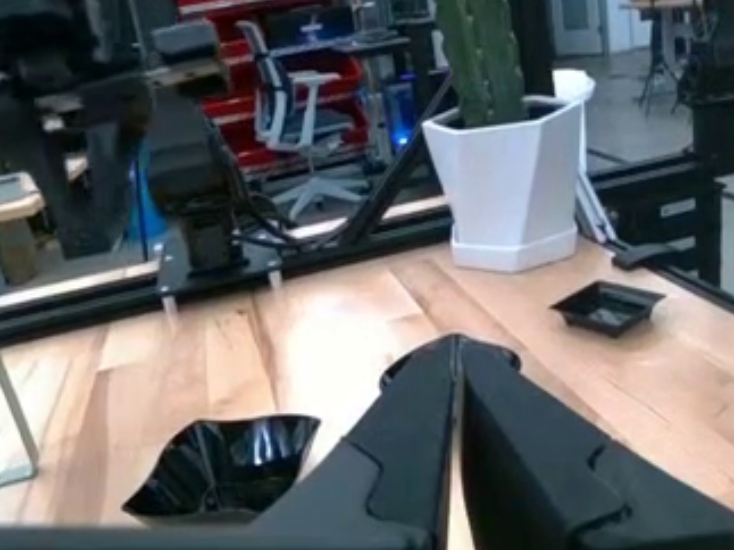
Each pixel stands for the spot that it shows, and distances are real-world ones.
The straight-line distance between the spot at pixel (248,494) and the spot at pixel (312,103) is 3260 millimeters.
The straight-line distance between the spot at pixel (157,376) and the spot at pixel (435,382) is 545 millimeters.
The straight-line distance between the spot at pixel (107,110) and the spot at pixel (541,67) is 462 millimeters.
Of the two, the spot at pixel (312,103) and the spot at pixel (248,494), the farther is the spot at pixel (312,103).
